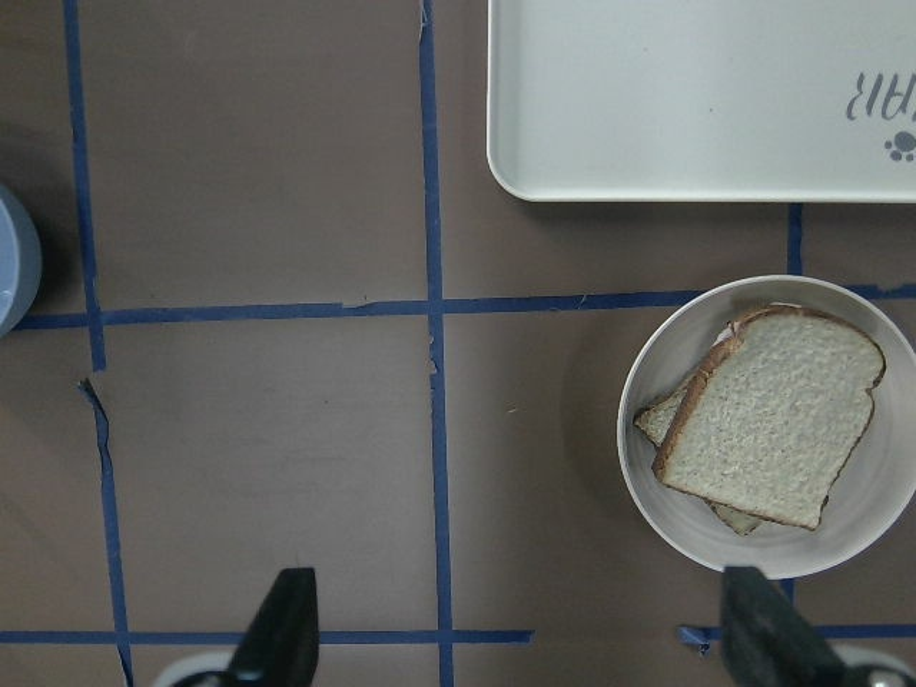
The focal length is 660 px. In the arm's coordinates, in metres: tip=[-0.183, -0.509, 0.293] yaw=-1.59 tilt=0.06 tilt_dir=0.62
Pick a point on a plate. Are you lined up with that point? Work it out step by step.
Plate: at (873, 490)
Going straight down, the gripper lands at: (499, 400)
Gap right in the picture ≈ 0.251 m
Gap up in the picture ≈ -0.062 m
Picture right, in the arm's axes = (cos(yaw), sin(yaw)) = (cos(-1.59), sin(-1.59)) = (-0.019, -1.000)
Picture up, in the arm's axes = (-sin(yaw), cos(yaw)) = (1.000, -0.019)
Move = gap right × picture right + gap up × picture up = 0.251 × (-0.019, -1.000) + (-0.062) × (1.000, -0.019) = (-0.067, -0.250) m
New position = tip + move = (-0.183, -0.509) + (-0.067, -0.250) = (-0.250, -0.759) m
Distance to move = √((-0.067)² + (-0.250)²) = 0.259 m
Lined up (within 0.02 m)? 0.259 ≥ 0.02, so no
